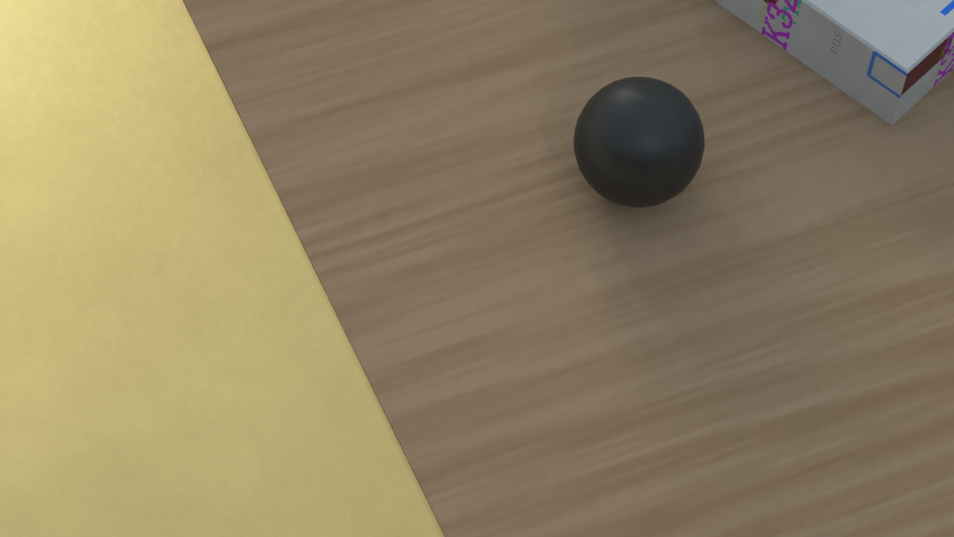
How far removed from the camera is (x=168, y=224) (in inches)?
30.96

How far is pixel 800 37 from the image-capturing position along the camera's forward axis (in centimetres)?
82.9

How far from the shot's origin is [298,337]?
76.5 cm

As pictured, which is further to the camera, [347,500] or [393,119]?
[393,119]

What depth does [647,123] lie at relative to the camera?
76.9 cm

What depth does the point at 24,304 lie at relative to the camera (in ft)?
2.51

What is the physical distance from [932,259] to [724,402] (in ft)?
0.28

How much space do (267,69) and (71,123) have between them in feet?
0.21

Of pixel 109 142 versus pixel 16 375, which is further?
pixel 109 142

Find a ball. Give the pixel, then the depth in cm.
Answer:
(639, 142), 76.9 cm

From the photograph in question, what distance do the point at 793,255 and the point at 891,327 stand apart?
38 mm

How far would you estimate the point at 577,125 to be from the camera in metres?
0.79

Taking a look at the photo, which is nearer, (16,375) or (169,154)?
(16,375)

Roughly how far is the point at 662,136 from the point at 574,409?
8.6 centimetres

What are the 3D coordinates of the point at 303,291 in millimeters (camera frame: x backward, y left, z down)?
(-775, 52, 7)

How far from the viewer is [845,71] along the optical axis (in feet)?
2.70

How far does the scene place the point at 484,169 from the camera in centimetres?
80.4

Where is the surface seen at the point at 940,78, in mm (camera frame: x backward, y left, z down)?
(-833, -149, -61)
